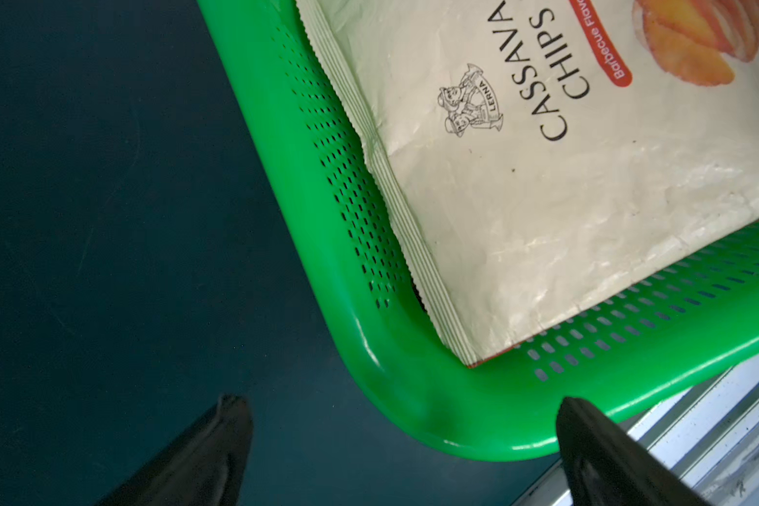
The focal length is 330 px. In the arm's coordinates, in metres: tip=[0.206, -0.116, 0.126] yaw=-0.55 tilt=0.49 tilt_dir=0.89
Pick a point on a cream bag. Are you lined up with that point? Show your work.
Cream bag: pixel (498, 191)
Spot straight below the gripper: (401, 382)
Gap right in the image ~ 0.044 m
Gap up in the image ~ 0.068 m
Image right, in the arm's axes = (cos(yaw), sin(yaw)) = (cos(-0.55), sin(-0.55)) = (0.853, -0.523)
Image up, in the arm's axes = (-sin(yaw), cos(yaw)) = (0.523, 0.853)
Move = gap right * image right + gap up * image up = 0.044 * (0.853, -0.523) + 0.068 * (0.523, 0.853) = (0.073, 0.035) m
New position = tip + move = (0.206, -0.116) + (0.073, 0.035) = (0.279, -0.081) m
Length of the move = sqrt(0.073**2 + 0.035**2) = 0.081 m
Lined up (within 0.02 m)? 0.081 >= 0.02, so no
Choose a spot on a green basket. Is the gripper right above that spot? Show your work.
Green basket: pixel (397, 419)
Spot straight below the gripper: (401, 382)
Gap right in the image ~ -0.001 m
Gap up in the image ~ -0.011 m
Image right, in the arm's axes = (cos(yaw), sin(yaw)) = (cos(-0.55), sin(-0.55)) = (0.853, -0.523)
Image up, in the arm's axes = (-sin(yaw), cos(yaw)) = (0.523, 0.853)
Move = gap right * image right + gap up * image up = -0.001 * (0.853, -0.523) + (-0.011) * (0.523, 0.853) = (-0.007, -0.009) m
New position = tip + move = (0.206, -0.116) + (-0.007, -0.009) = (0.199, -0.125) m
Length of the move = sqrt((-0.007)**2 + (-0.009)**2) = 0.011 m
Lined up (within 0.02 m)? 0.011 < 0.02, so yes
